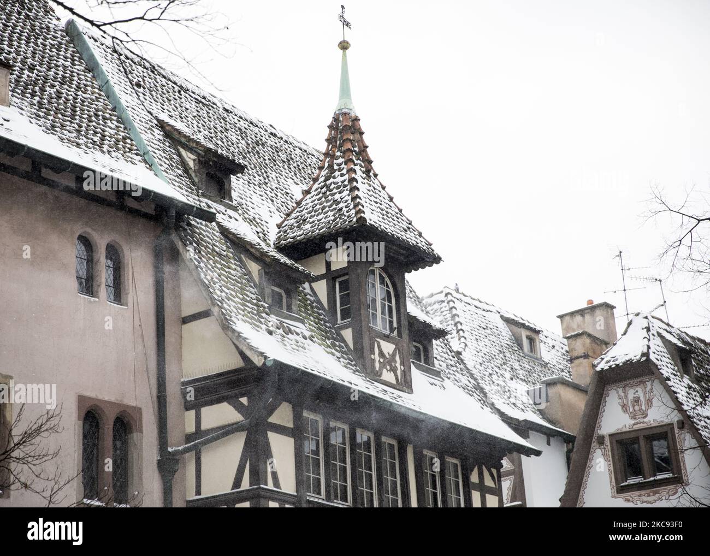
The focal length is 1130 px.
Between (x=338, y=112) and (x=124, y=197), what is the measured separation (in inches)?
281

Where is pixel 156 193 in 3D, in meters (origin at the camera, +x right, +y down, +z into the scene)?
(-3.10, -1.32, 17.66)

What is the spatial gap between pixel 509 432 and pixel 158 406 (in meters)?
9.00

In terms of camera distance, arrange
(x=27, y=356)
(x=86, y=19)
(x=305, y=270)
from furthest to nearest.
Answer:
(x=305, y=270)
(x=27, y=356)
(x=86, y=19)

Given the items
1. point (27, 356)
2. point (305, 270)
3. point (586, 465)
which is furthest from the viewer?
point (586, 465)

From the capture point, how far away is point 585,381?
111 ft

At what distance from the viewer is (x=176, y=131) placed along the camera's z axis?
20.9 metres

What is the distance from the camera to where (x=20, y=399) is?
15.1 meters

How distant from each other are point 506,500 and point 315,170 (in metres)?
9.59

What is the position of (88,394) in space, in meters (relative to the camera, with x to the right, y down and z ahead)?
(-3.80, 1.66, 16.12)

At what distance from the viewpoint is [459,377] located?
81.2ft

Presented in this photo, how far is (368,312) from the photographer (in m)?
20.8

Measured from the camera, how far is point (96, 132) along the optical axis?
60.4ft

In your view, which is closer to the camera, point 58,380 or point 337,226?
point 58,380

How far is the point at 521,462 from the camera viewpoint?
2898 centimetres

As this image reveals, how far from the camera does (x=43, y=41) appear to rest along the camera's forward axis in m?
20.0

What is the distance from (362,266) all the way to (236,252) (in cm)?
259

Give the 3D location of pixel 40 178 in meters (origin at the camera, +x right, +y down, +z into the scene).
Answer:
(-4.56, -1.43, 16.36)

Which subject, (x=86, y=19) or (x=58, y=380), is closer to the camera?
(x=86, y=19)

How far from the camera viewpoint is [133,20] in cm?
1099

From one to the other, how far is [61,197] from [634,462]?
13867mm

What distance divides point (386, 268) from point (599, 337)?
15.2 m

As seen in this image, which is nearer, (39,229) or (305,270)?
(39,229)
